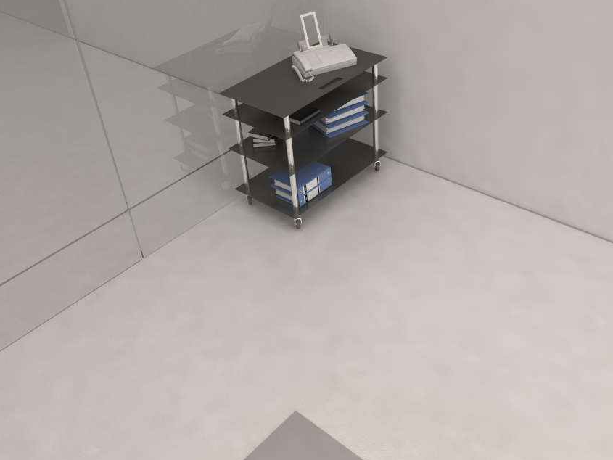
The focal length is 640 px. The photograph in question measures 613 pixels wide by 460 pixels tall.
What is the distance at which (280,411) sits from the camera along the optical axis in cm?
312

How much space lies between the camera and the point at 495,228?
13.4ft

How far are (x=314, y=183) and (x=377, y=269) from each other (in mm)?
736

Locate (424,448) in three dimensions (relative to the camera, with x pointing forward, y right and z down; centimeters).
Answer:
(291, 53, 98)

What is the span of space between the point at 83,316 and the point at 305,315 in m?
1.31

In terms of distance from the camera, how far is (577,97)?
3.60 meters

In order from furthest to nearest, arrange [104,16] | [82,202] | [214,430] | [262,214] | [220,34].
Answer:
1. [262,214]
2. [220,34]
3. [82,202]
4. [104,16]
5. [214,430]

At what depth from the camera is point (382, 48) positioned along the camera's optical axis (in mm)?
4344

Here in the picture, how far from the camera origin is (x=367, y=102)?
14.0 feet

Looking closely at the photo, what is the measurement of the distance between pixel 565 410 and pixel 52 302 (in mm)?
2789

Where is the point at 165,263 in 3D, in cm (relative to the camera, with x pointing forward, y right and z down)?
(406, -90, 21)

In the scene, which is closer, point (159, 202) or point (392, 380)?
point (392, 380)

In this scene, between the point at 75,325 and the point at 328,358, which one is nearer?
the point at 328,358

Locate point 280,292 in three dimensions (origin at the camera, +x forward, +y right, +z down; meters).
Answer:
(3.78, -0.15, 0.36)

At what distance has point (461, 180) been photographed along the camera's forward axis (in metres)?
4.47

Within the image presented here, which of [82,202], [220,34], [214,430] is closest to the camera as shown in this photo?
[214,430]

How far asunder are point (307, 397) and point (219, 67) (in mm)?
2073

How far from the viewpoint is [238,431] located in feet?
10.00

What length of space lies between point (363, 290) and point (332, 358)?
1.75 feet

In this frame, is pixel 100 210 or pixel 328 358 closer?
pixel 328 358

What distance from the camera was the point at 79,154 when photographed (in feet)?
11.4

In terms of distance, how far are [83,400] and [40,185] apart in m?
1.14

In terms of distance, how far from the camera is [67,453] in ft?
9.89
